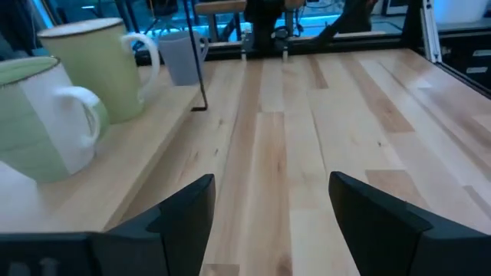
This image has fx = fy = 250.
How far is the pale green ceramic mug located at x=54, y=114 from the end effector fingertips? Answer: 21 centimeters.
